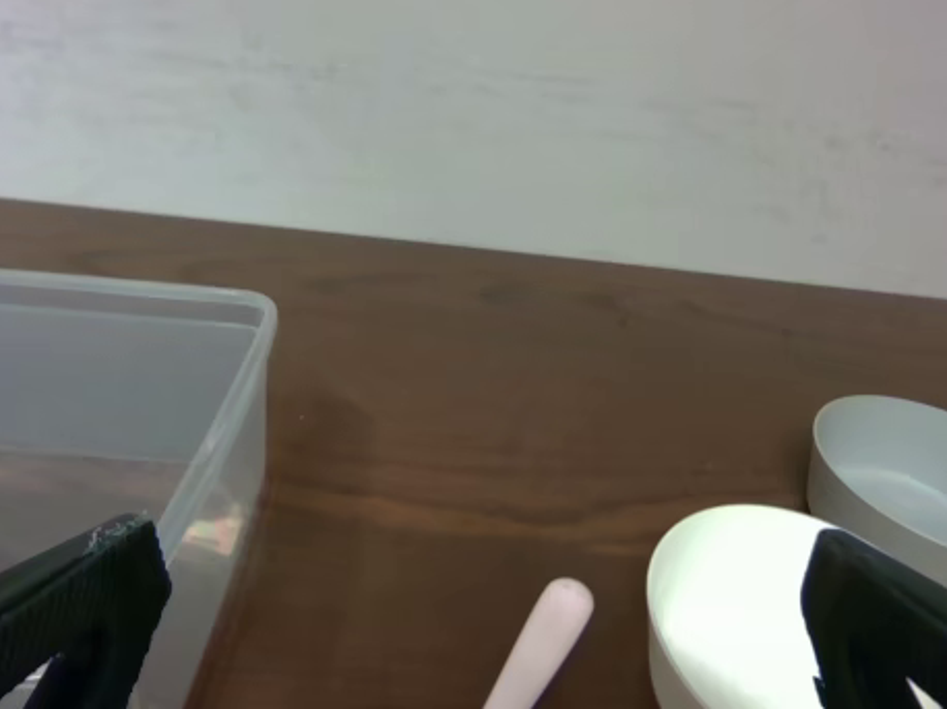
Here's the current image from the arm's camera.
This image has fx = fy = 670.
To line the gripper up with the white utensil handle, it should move 0.027 m right and 0.153 m down.
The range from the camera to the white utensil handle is 0.273 m.
